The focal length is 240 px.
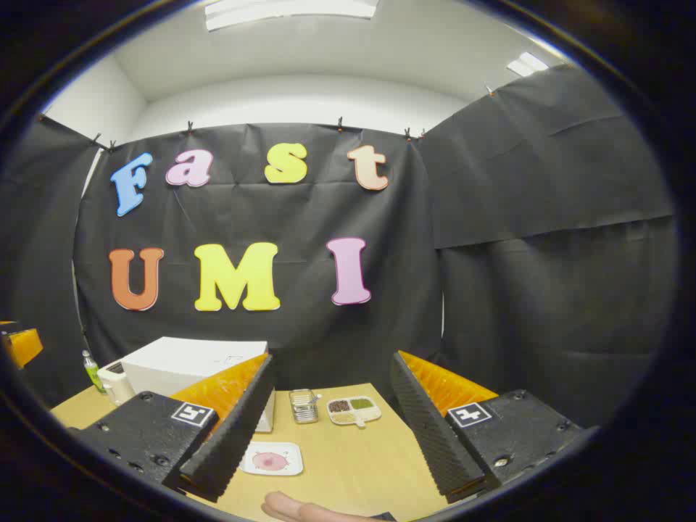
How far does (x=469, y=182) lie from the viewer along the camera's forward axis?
87.1 centimetres

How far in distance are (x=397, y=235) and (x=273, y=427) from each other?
999 mm

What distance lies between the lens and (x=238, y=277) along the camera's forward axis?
875 mm

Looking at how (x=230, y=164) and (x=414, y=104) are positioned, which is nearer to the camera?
(x=230, y=164)

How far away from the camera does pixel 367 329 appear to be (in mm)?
983

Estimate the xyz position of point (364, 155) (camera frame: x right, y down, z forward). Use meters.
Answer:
(0.092, -0.597, 1.066)

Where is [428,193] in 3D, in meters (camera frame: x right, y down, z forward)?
(0.417, -0.393, 1.114)

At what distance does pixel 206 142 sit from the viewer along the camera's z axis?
0.872 metres

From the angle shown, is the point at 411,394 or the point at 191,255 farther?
the point at 191,255

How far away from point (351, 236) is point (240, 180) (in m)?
0.578

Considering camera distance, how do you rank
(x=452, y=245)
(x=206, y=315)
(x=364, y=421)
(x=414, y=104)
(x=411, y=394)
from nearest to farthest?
(x=411, y=394) → (x=364, y=421) → (x=206, y=315) → (x=452, y=245) → (x=414, y=104)

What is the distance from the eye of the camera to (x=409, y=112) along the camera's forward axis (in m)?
1.230

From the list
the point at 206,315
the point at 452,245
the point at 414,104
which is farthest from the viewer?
the point at 414,104

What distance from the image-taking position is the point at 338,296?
962 millimetres

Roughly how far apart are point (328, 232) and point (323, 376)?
72.0 centimetres

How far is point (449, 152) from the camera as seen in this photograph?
3.116 ft

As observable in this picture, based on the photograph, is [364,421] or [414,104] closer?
[364,421]

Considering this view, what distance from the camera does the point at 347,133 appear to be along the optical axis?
1.078 m

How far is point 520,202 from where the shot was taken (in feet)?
2.150

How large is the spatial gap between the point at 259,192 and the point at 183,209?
365 mm

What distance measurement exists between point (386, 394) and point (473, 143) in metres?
1.391

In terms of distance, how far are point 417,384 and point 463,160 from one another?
1093 mm

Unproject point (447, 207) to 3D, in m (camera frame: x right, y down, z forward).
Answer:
(0.469, -0.281, 1.003)
